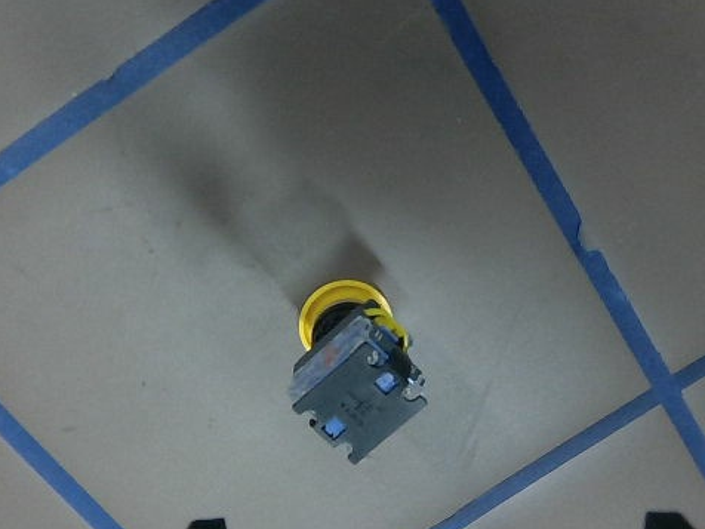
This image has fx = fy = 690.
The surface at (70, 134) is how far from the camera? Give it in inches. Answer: 10.3 inches
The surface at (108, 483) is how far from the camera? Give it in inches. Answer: 11.9 inches
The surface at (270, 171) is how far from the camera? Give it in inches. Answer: 10.7 inches
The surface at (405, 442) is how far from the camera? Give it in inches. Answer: 12.1 inches
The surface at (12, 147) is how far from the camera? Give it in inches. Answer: 10.3 inches
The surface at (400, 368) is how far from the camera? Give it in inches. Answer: 8.5 inches
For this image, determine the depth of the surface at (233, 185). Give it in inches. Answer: 10.7 inches
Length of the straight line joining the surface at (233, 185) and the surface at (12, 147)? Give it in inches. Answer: 3.2 inches
